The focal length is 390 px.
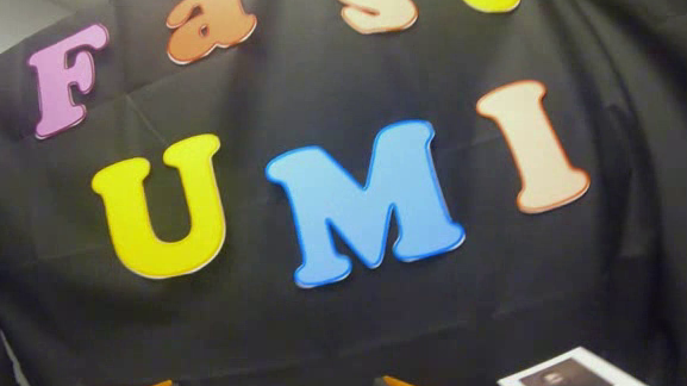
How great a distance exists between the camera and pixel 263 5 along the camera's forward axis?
34.39 inches

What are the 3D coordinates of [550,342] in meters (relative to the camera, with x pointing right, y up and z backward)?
(0.455, -0.340, -0.690)

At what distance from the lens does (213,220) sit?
78.3cm

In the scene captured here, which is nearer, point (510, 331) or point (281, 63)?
point (510, 331)

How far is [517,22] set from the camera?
80.8cm

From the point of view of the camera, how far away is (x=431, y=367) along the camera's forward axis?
0.708 m

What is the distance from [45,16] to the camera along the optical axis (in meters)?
2.074

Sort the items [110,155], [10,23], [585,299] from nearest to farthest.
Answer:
[585,299] < [110,155] < [10,23]

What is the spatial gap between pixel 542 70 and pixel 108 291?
1.160m

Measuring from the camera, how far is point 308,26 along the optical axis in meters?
0.850

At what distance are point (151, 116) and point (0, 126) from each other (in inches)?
22.66

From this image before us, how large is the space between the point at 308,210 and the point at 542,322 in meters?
0.559

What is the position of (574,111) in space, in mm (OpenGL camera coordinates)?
(529, 221, -759)

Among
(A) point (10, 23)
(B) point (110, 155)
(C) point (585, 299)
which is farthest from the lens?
(A) point (10, 23)

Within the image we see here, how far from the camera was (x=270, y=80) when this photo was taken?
0.830m

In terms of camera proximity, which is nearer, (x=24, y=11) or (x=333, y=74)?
(x=333, y=74)

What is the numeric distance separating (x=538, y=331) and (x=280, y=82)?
820 millimetres

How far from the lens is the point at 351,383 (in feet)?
2.352

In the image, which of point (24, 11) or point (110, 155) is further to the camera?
point (24, 11)

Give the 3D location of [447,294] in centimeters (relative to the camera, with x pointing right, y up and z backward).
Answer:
(21.0, -22.3, -73.1)

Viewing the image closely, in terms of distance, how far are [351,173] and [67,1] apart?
132.92 inches

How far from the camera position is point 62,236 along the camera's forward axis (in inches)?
30.75

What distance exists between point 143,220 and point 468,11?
959 millimetres
